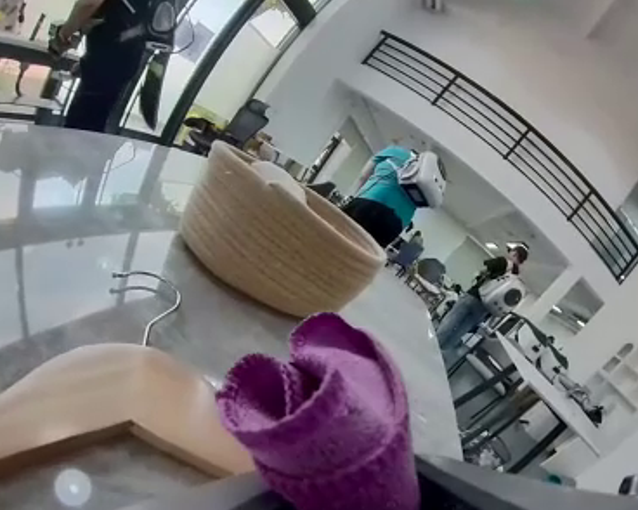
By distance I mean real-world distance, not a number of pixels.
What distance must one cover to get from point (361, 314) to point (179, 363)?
262 mm

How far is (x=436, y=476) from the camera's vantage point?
0.061 meters

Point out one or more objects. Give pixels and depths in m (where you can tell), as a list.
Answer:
- woven basket [273, 238]: 0.206 m
- hanger [28, 422]
- cloth [330, 439]

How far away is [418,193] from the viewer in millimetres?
1723

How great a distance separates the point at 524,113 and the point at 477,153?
46.74 inches

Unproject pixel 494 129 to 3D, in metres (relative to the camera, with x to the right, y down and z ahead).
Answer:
(2.794, -2.296, 3.795)

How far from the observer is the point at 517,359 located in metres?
1.047

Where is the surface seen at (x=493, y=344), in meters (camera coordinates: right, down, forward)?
(1.484, 0.710, 1.825)

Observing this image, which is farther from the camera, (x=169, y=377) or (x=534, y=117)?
(x=534, y=117)

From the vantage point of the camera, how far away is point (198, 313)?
0.600 feet

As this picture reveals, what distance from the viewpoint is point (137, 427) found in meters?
0.088

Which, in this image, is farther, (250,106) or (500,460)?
(250,106)

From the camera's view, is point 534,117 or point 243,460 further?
point 534,117

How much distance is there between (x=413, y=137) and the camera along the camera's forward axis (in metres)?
5.059

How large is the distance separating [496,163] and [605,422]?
4090mm

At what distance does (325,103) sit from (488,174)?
3.160 m

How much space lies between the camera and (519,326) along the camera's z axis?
2.949 meters

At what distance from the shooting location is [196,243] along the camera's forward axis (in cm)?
22.5
